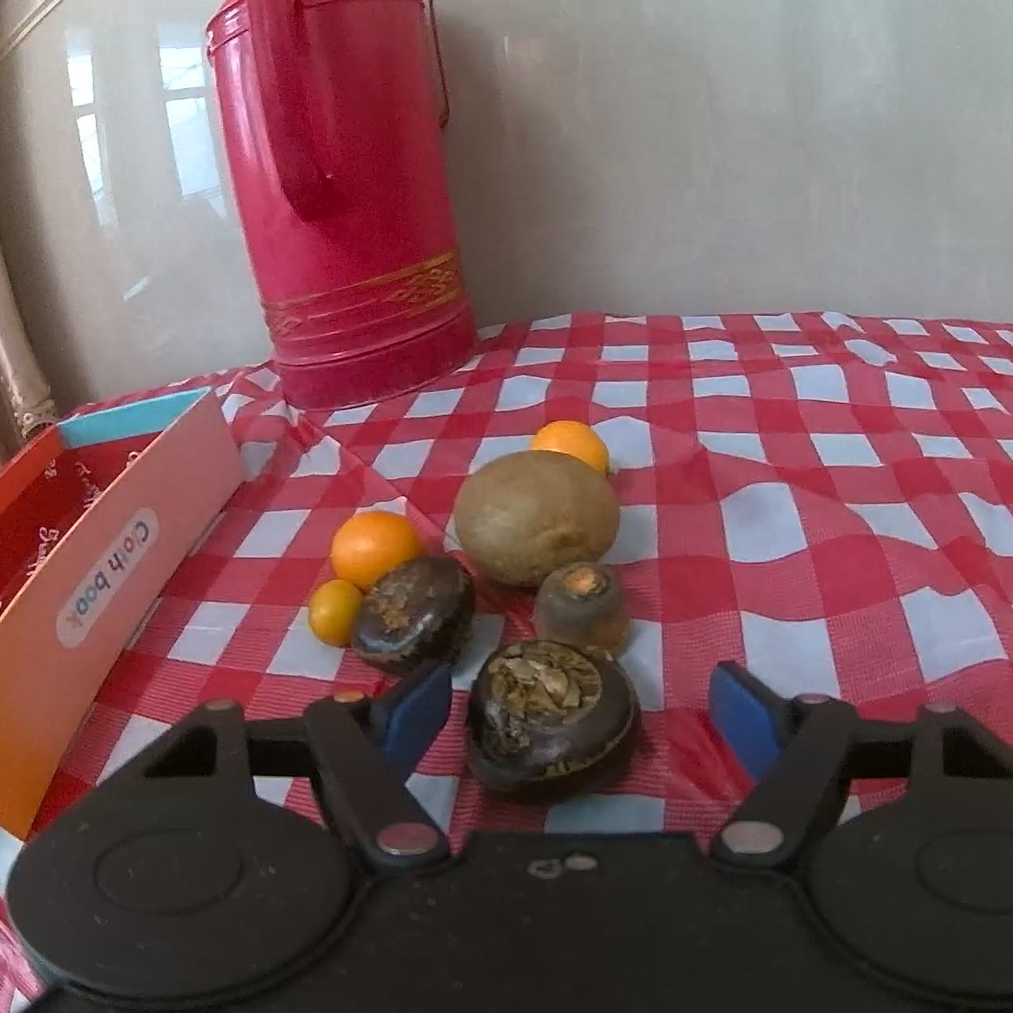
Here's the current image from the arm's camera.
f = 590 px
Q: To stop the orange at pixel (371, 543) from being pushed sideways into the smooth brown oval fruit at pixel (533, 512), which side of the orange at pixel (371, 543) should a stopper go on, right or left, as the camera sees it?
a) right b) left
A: a
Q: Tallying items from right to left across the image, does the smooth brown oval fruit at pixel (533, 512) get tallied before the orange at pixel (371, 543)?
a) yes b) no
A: a
